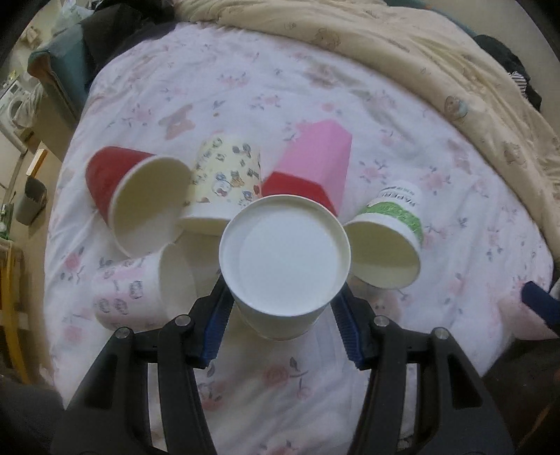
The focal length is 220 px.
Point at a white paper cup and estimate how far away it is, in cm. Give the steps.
Location: (284, 251)
Edge pixels: (231, 220), (329, 302)
Apparent size = sqrt((329 - 231)**2 + (302 - 220)**2) = 128 px
Physical size ~ 5.1 cm
Distance = focal length * physical size / apparent size = 220 * 5.1 / 128 = 8.8 cm
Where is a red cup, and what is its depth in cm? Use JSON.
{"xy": [137, 190], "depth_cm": 12.4}
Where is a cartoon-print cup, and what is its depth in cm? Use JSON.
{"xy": [226, 174], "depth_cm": 14.2}
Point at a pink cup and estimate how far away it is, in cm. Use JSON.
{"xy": [312, 169], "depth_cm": 15.5}
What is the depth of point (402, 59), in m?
0.263
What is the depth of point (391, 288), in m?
0.161
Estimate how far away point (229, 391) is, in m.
0.134
